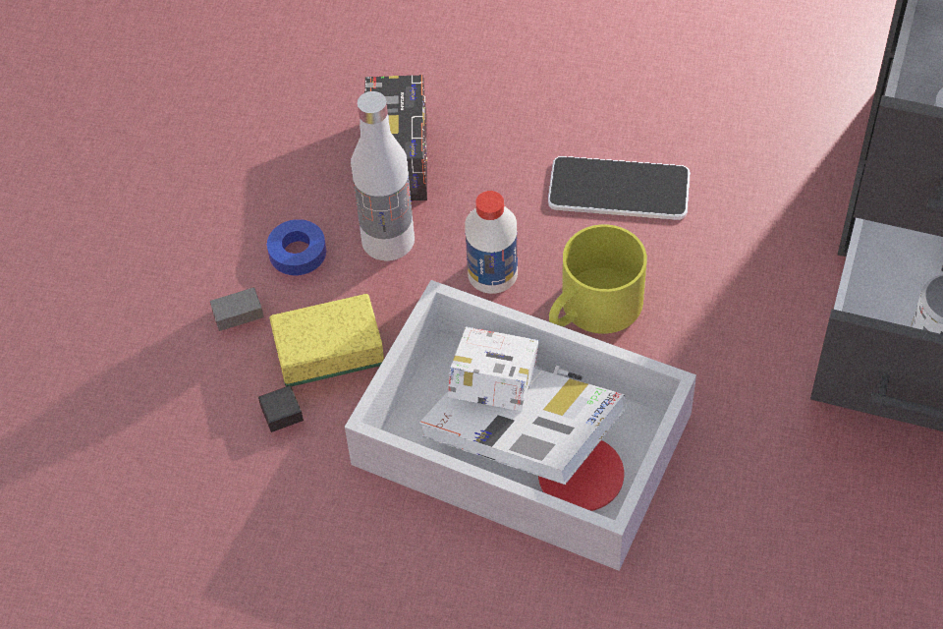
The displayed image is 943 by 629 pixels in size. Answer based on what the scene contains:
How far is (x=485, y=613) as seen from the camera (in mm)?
1688

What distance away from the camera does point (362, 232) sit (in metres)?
1.922

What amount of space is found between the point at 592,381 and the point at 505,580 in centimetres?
24.4

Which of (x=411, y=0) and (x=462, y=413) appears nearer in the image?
(x=462, y=413)

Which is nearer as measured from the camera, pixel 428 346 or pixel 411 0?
pixel 428 346

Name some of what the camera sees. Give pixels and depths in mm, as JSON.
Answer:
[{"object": "mug", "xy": [601, 269], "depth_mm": 1920}, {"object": "phone", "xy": [619, 188], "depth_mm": 1981}]

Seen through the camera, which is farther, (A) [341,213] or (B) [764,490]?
(A) [341,213]

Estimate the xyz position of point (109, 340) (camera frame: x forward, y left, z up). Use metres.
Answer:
(1.892, 0.398, -0.029)

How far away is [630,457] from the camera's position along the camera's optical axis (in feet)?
5.843

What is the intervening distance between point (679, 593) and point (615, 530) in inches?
4.06

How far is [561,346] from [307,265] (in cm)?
31.7

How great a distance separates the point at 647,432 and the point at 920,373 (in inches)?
11.17

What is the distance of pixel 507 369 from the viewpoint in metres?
1.745

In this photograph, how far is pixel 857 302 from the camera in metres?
1.877

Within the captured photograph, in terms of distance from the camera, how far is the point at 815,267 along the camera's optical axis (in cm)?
191.7

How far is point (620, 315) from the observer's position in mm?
1853

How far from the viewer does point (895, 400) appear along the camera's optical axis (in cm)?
171.1

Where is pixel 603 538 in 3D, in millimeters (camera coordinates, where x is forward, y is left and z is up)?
(1670, -128, -217)
